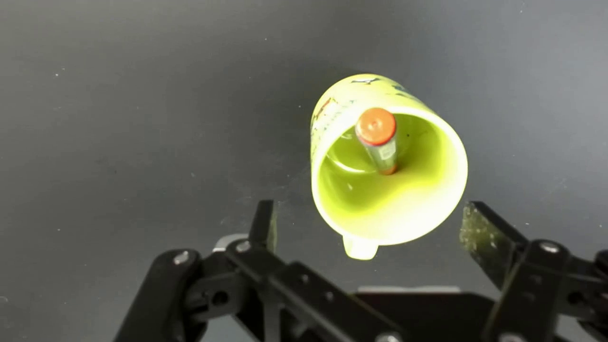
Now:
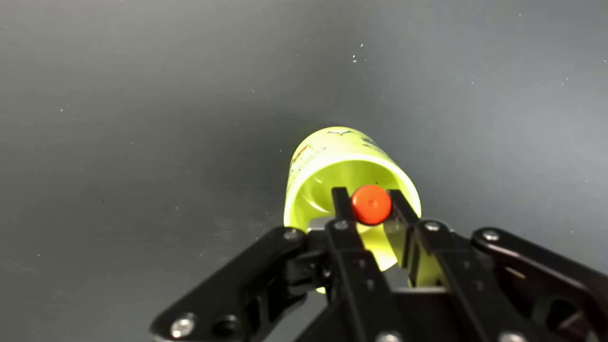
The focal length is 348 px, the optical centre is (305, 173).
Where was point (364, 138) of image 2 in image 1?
[395, 86]
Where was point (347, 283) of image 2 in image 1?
on the gripper
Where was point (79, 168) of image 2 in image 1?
[84, 138]
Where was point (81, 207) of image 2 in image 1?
[93, 179]
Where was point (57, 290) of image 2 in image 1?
[80, 263]
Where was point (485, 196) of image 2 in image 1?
[529, 146]
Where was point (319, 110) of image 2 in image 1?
[343, 59]
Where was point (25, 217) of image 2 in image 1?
[37, 192]
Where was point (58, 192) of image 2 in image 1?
[66, 164]
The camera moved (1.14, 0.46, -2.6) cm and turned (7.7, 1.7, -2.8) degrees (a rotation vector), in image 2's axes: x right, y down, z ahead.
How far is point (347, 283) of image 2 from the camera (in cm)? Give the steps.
In image 1: it moves with the camera, so can't triangulate
Depth by eye ~ 9.0 cm
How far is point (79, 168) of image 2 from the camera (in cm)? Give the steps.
In image 1: (84, 138)
Lens distortion: small
Corrected for the turn = (84, 138) rotated by (-7.7, -1.7, 2.8) degrees = (72, 174)
Parallax in x = 72 - 79 = -7 px, too small to triangulate
Depth by eye ~ 30.7 cm
